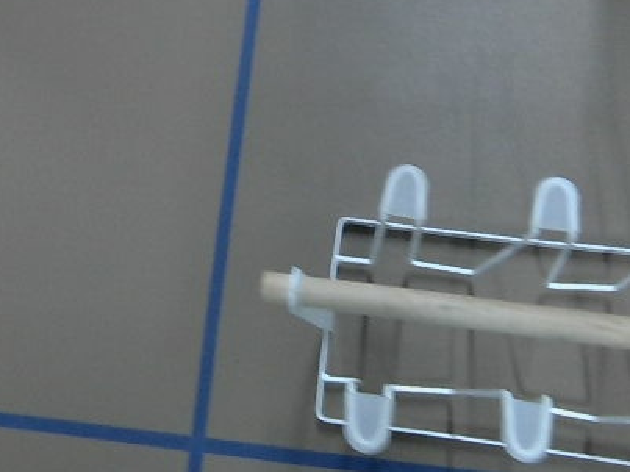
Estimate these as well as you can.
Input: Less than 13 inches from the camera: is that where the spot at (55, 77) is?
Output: No.
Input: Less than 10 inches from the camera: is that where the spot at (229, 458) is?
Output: No.
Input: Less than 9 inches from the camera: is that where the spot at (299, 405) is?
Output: No.
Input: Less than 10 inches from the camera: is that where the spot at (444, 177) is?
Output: No.
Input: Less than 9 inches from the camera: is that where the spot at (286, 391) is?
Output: No.
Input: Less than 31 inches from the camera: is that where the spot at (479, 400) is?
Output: Yes.
